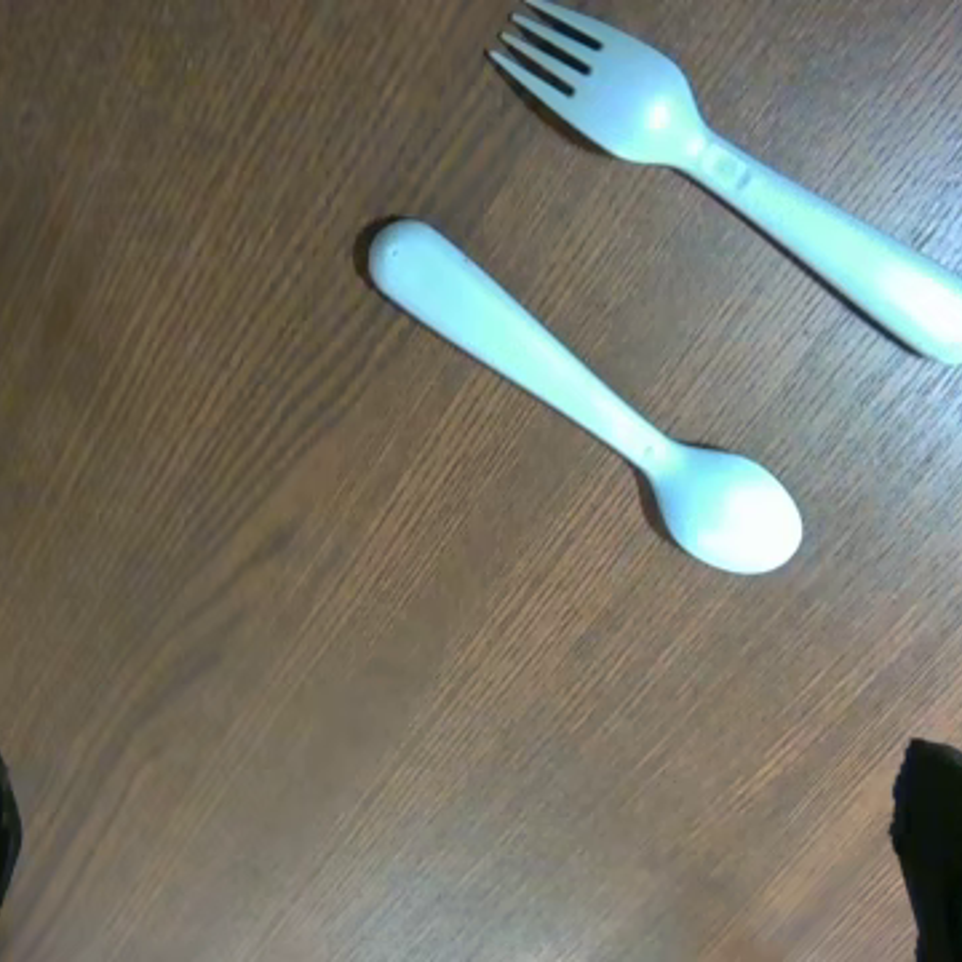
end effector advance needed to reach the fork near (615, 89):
16.7 cm
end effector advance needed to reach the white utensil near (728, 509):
16.0 cm
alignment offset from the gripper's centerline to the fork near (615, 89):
4.5 cm right, 7.0 cm up
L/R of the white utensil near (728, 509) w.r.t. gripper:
right
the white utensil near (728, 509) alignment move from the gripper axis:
8.7 cm right, 4.5 cm down
